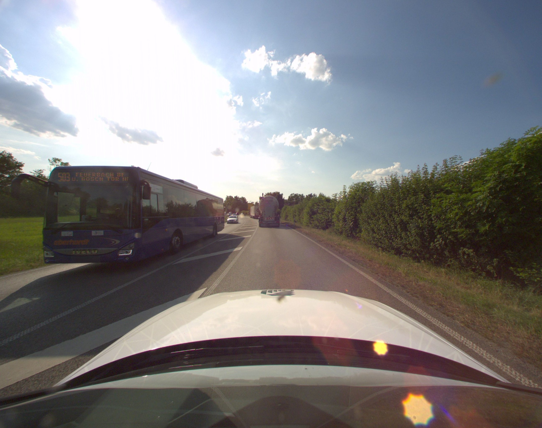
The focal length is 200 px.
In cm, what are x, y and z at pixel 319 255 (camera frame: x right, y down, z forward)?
(165, 155, 743)

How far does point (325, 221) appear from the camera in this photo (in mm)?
18939

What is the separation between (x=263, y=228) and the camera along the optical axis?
21352mm

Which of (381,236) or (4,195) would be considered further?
(4,195)

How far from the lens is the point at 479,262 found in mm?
5017

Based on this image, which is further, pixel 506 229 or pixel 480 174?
pixel 480 174

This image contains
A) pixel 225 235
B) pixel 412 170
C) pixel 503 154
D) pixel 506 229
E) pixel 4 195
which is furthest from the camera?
pixel 4 195

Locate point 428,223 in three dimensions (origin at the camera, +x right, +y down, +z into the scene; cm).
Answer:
(469, 34, 620)

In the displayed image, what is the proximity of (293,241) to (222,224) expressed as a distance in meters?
7.16

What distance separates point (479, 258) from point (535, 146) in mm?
2680

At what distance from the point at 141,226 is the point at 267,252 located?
4468mm

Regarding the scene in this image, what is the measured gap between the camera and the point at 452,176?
6105 mm

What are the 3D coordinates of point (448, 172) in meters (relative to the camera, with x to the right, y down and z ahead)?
(4.68, -1.07, 5.46)

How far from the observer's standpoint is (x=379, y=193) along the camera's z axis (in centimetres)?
895

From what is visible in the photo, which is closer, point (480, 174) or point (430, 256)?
point (480, 174)

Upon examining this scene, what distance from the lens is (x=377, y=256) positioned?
281 inches

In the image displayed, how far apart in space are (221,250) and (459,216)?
7922 millimetres

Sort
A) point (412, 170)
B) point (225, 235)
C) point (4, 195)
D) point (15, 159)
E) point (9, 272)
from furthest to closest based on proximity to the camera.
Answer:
point (15, 159)
point (4, 195)
point (225, 235)
point (412, 170)
point (9, 272)

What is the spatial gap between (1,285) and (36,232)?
68.6 feet

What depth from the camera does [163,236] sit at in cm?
687

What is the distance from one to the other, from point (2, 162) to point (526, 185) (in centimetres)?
7006

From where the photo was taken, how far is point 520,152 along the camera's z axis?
4.28 meters

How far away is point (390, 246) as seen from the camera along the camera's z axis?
7.93 meters
